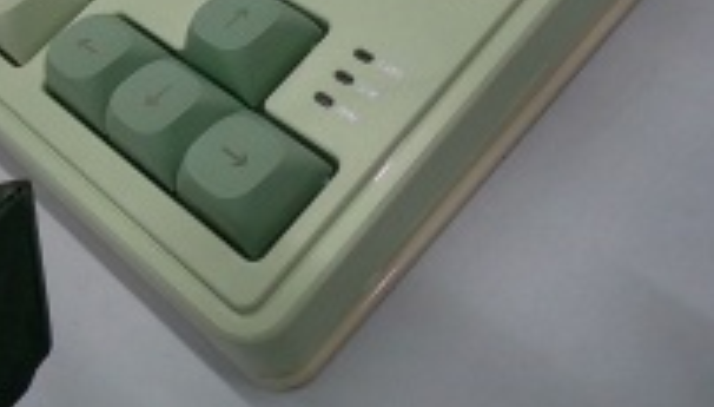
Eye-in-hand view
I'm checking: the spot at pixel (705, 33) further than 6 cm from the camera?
Yes

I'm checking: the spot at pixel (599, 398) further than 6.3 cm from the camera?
Yes

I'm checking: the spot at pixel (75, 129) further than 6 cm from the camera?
Yes

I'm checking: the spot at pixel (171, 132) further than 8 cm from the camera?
Yes

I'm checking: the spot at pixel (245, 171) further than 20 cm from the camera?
No

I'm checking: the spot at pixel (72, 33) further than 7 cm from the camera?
Yes

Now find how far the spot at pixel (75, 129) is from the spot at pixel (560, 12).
It's about 8.4 cm.

